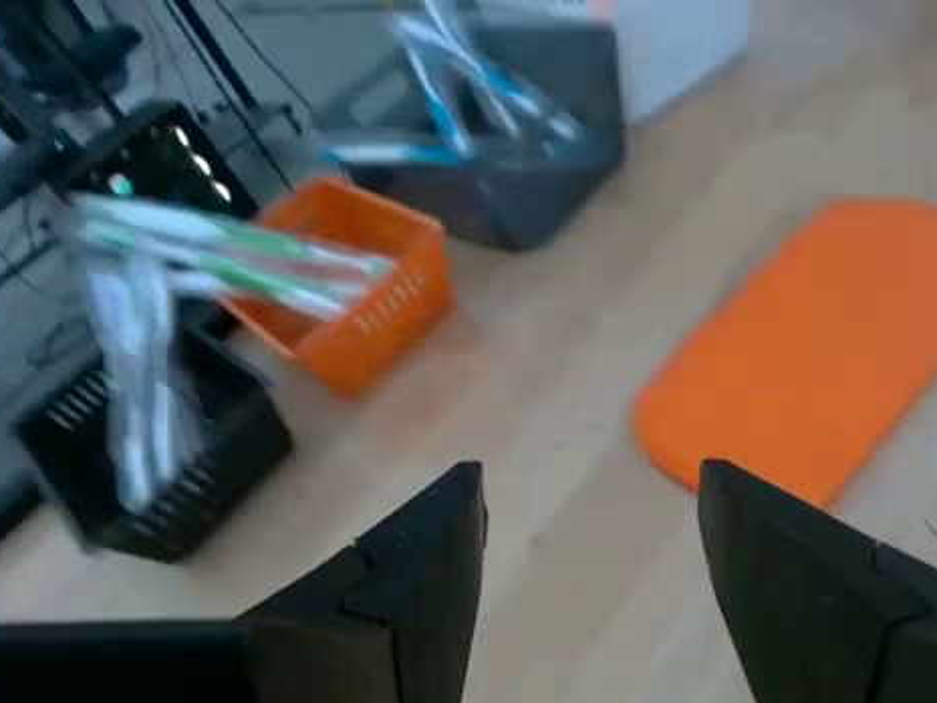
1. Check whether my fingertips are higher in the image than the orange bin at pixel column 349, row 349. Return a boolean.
False.
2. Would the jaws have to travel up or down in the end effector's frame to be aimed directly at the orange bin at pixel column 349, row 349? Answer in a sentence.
In the gripper's frame, pointing straight at the orange bin at pixel column 349, row 349 requires the gripper to move down.
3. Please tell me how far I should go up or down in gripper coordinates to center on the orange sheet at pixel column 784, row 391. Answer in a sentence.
The up/down move of the end effector in its own frame that lines it up with the orange sheet at pixel column 784, row 391 is 5.3cm down.
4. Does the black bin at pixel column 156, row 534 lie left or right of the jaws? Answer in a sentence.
In the photo, the black bin at pixel column 156, row 534 is found to the left of the gripper.
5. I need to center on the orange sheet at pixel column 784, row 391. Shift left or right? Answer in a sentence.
To line up with the orange sheet at pixel column 784, row 391, the gripper must shift right.
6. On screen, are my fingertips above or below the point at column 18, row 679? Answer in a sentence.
The fingertips appear above the point at column 18, row 679 in the photo.
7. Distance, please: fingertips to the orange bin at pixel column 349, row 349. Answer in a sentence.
The orange bin at pixel column 349, row 349 lies roughly 27.1cm from the fingertips.
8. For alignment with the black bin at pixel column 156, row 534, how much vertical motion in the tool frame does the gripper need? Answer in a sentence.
In the gripper's frame, the black bin at pixel column 156, row 534's up/down displacement from the approach line is 12.7cm down.
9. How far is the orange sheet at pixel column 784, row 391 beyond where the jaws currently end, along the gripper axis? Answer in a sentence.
Measured along the approach axis, the fingertips are short of the orange sheet at pixel column 784, row 391 by 17.2cm.
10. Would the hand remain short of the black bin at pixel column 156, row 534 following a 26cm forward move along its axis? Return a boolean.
False
